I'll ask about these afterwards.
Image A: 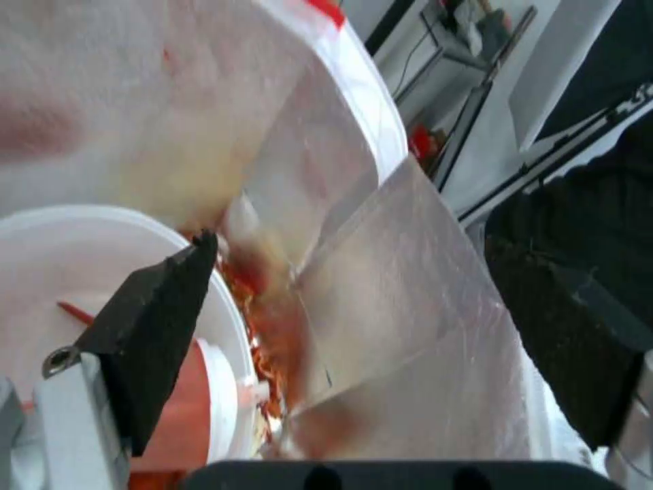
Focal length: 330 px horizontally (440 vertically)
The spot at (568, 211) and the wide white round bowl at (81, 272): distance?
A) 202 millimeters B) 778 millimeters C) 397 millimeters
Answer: B) 778 millimeters
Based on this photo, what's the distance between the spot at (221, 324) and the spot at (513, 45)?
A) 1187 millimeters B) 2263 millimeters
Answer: B) 2263 millimeters
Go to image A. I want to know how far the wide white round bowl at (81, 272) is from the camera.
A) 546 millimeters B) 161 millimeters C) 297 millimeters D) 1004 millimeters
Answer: C) 297 millimeters
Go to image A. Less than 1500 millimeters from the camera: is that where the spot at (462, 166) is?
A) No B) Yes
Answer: A) No
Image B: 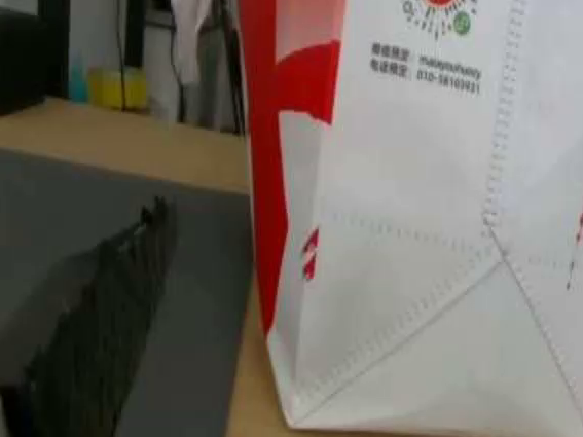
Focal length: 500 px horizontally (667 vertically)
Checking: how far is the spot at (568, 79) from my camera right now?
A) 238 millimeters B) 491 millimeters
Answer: A) 238 millimeters
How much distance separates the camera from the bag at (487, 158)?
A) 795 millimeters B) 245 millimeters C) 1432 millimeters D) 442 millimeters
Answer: B) 245 millimeters
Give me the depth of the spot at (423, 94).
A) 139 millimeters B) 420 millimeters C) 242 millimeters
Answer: C) 242 millimeters
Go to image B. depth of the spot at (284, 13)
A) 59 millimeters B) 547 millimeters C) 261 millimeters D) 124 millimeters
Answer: C) 261 millimeters
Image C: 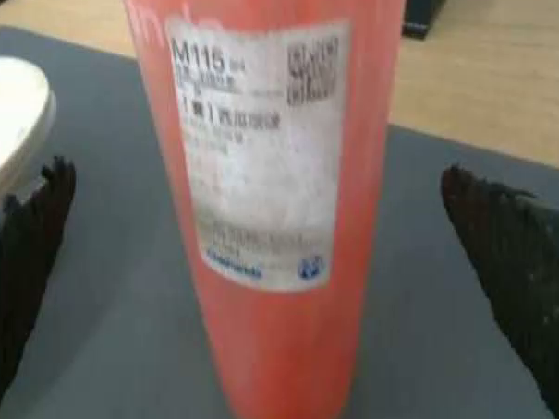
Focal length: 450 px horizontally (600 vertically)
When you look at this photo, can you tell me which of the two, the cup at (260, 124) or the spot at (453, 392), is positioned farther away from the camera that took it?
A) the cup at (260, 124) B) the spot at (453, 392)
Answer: B) the spot at (453, 392)
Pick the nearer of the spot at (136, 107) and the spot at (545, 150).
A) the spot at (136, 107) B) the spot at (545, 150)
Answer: B) the spot at (545, 150)
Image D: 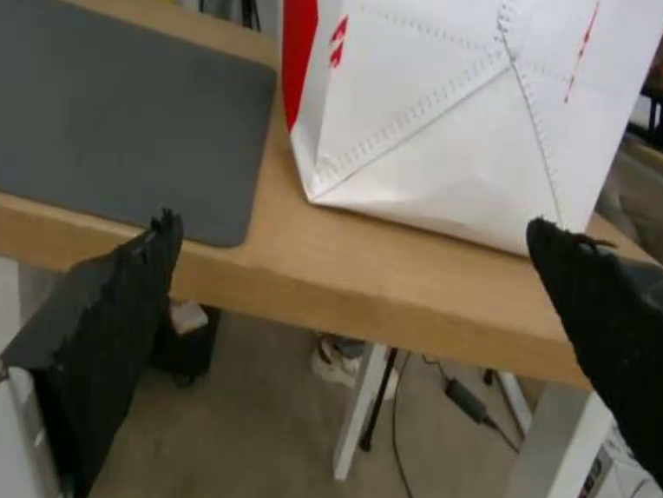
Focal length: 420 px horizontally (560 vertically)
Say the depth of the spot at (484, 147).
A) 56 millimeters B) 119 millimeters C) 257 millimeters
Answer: C) 257 millimeters
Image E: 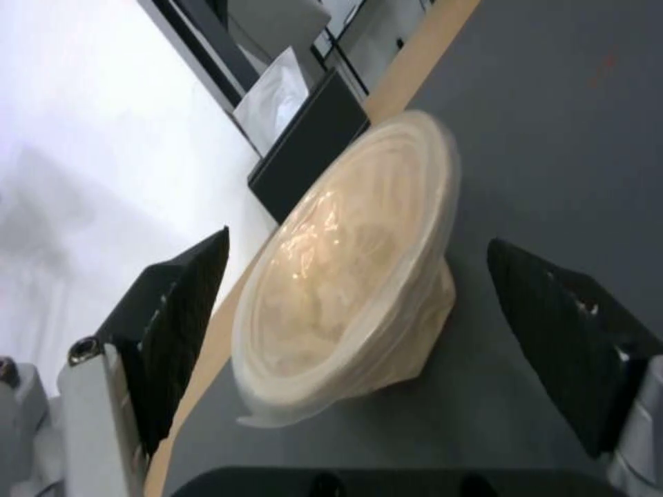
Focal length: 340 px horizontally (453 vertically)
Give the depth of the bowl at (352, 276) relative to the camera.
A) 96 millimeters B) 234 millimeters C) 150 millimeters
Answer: B) 234 millimeters
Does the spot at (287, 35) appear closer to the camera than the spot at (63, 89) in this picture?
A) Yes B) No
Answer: B) No
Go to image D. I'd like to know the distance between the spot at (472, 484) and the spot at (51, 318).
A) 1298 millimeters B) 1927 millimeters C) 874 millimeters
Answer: A) 1298 millimeters
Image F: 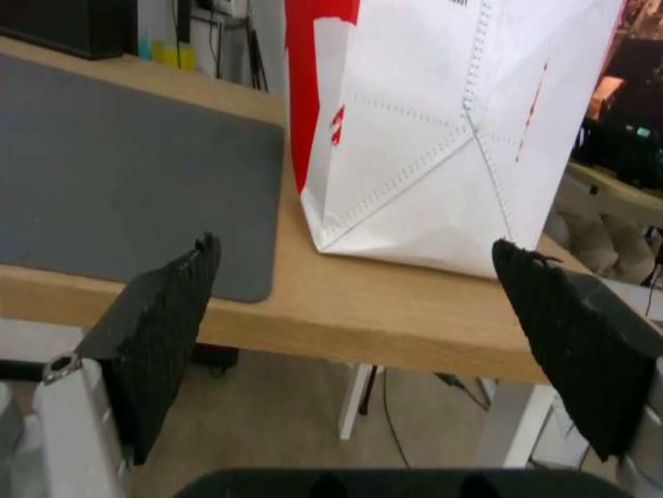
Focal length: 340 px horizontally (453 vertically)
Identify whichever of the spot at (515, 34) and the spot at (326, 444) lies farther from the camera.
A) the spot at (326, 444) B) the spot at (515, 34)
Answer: A) the spot at (326, 444)
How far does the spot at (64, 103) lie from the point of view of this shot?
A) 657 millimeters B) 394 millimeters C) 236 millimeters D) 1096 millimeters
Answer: B) 394 millimeters
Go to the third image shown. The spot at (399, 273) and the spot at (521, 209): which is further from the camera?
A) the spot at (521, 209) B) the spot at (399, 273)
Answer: B) the spot at (399, 273)
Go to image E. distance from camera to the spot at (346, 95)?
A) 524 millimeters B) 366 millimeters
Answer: A) 524 millimeters
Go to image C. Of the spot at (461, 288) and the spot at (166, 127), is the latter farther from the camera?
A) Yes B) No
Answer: B) No
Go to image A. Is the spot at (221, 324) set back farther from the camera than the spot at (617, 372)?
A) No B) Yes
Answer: B) Yes
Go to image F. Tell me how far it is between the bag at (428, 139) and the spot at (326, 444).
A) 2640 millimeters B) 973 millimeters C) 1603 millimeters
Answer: B) 973 millimeters
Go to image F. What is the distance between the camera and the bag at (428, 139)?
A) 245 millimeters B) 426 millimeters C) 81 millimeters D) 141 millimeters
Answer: A) 245 millimeters
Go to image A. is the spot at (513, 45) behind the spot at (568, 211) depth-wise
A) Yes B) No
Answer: A) Yes
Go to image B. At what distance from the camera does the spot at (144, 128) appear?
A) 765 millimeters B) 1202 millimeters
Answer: A) 765 millimeters
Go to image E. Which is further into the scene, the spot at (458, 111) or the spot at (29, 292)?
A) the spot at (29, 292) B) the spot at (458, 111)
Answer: A) the spot at (29, 292)
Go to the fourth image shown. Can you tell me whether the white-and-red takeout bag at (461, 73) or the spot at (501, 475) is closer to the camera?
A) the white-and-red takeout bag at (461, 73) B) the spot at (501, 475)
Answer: A) the white-and-red takeout bag at (461, 73)
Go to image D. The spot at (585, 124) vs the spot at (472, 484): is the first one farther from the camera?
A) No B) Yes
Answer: A) No
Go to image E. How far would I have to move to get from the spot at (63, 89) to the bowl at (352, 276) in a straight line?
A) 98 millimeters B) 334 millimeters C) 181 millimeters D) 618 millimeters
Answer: D) 618 millimeters
